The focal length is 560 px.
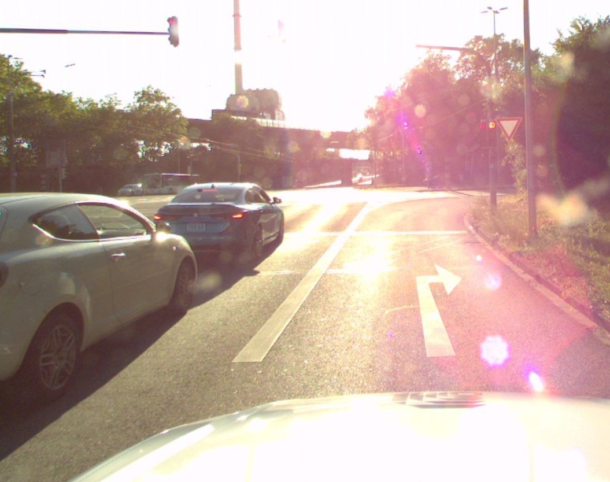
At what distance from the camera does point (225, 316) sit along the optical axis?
6676 millimetres

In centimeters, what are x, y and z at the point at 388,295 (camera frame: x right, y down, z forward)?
(113, 68, 724)

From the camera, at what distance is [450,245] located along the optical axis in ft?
38.4

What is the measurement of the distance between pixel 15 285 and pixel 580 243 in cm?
901

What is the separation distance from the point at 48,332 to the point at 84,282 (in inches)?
21.0

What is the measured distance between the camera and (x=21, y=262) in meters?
4.34

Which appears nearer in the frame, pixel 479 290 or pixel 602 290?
pixel 602 290

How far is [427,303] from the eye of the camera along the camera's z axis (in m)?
6.72

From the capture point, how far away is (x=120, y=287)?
550 centimetres

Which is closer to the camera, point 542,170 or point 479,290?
point 479,290

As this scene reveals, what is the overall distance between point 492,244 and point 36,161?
73.1m

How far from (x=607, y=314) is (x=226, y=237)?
263 inches

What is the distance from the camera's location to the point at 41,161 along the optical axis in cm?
7586

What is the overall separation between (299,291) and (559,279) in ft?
11.5

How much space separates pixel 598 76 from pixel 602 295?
43.9 feet

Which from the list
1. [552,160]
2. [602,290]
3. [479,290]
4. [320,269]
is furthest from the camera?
[552,160]

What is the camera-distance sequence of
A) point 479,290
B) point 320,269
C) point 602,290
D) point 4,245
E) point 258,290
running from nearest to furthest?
point 4,245 → point 602,290 → point 479,290 → point 258,290 → point 320,269

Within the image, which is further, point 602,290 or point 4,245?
point 602,290

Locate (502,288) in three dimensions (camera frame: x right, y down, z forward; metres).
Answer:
(2.68, 0.64, 7.22)

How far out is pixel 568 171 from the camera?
1644 centimetres

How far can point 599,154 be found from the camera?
15318 mm

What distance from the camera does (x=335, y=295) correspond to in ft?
24.2

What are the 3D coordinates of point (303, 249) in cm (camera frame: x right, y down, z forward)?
(11, 16, 1227)
